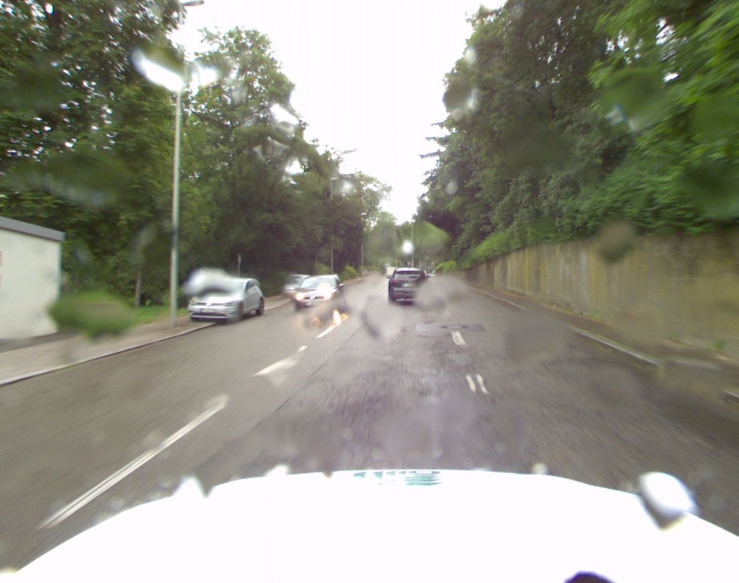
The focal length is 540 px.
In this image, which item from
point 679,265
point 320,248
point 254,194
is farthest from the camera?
point 320,248

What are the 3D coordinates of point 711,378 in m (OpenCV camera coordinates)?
(4.41, 1.09, 6.83)

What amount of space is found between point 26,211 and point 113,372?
1253 cm

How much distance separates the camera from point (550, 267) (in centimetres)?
2074

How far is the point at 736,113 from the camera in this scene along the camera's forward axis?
6.89 meters

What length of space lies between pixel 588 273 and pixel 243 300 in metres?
11.2

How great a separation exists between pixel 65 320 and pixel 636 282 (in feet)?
53.1

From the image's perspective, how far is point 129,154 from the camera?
67.3ft

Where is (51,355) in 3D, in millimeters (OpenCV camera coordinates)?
(-6407, 1260, 11270)

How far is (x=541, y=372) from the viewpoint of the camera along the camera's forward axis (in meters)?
7.80

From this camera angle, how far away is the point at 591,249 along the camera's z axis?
15538 mm

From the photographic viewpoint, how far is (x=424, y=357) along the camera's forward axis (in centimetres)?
928

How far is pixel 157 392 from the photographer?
7273 mm

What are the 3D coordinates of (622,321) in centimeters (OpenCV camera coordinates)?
(623, 72, 1304)

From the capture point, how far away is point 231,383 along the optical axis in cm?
753

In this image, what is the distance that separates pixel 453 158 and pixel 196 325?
2997 centimetres

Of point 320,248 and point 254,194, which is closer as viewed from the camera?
point 254,194

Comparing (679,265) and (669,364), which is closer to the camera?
(669,364)

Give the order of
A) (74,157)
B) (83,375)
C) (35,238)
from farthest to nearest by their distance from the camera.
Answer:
(74,157) → (35,238) → (83,375)

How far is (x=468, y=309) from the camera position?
767 inches

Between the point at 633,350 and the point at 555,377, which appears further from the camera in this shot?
the point at 633,350

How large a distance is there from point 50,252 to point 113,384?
8.94 m

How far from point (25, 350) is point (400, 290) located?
541 inches
